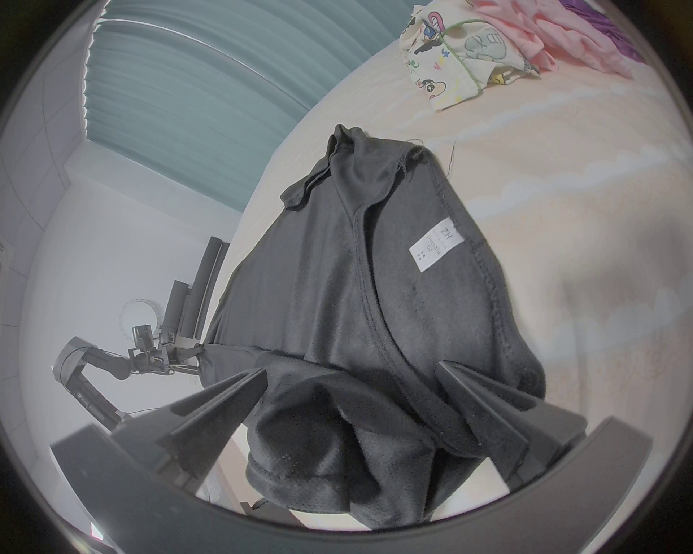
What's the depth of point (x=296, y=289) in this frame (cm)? 19.5
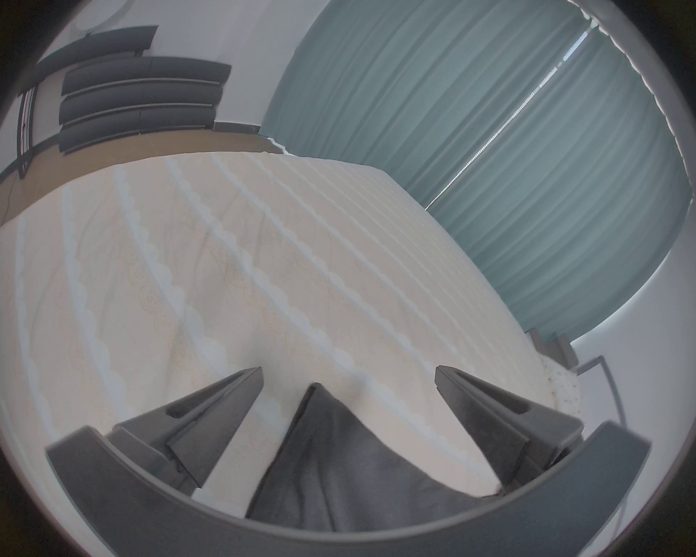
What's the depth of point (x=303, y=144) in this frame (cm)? 141.2
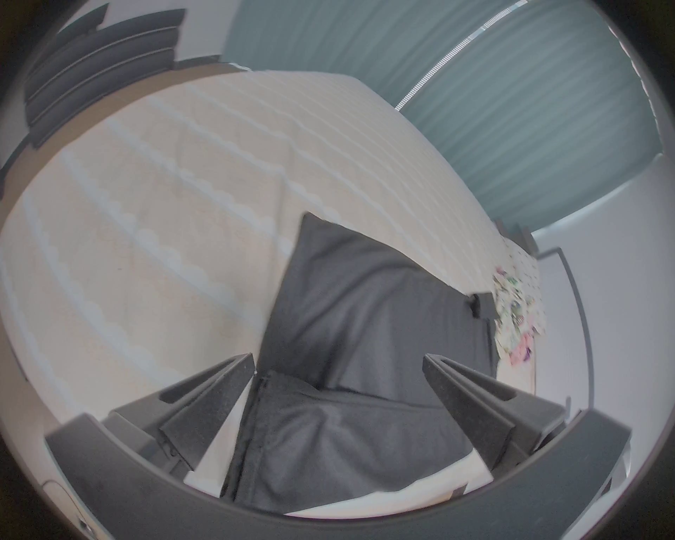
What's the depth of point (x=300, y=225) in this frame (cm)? 20.0
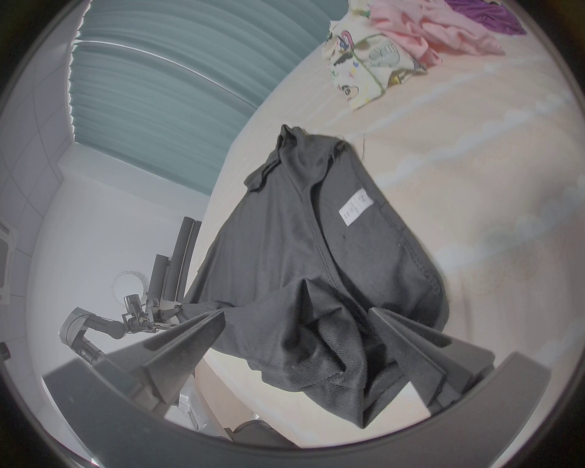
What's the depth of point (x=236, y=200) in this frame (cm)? 43.3
